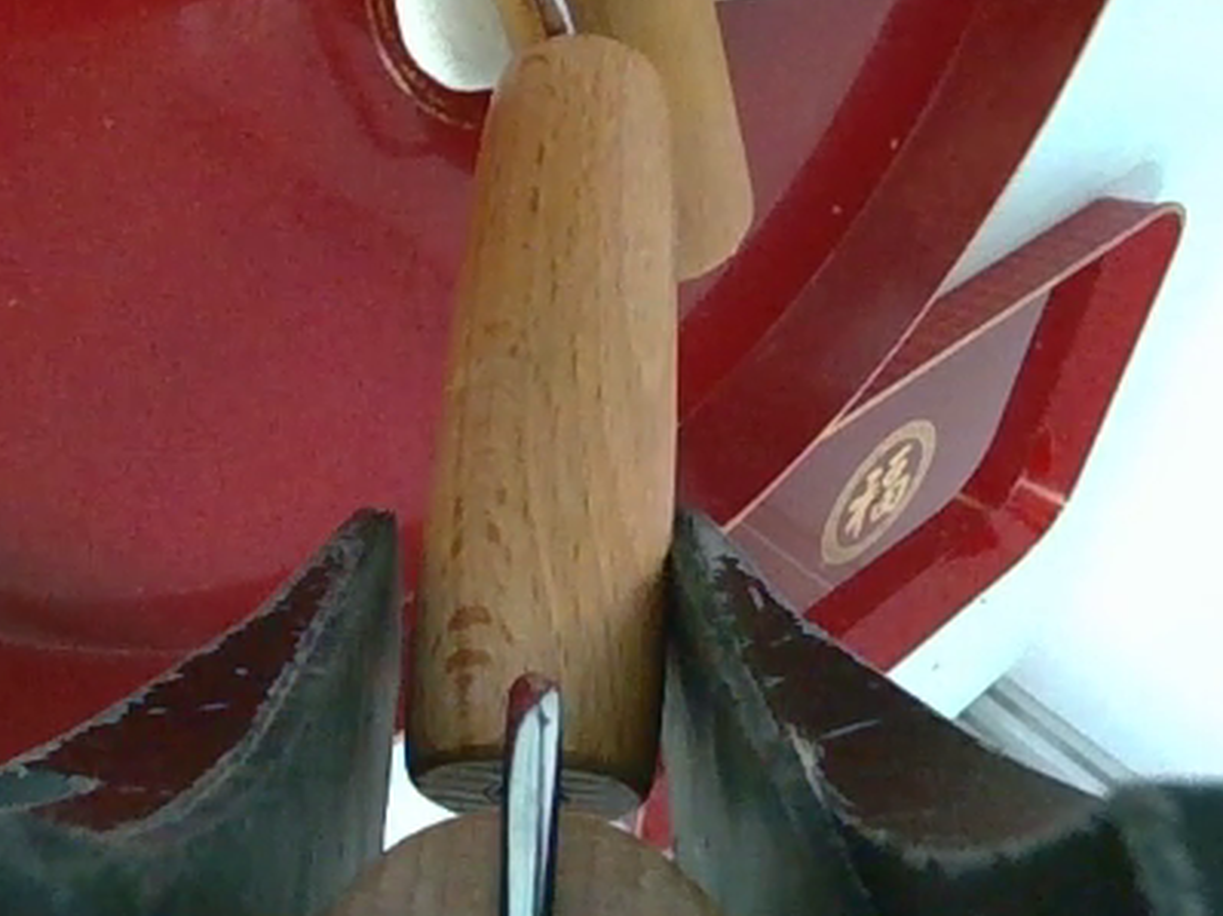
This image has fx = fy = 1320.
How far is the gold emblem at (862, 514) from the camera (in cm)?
42.5
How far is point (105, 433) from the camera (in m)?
0.20
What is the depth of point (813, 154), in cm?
29.5
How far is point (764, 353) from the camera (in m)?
0.31
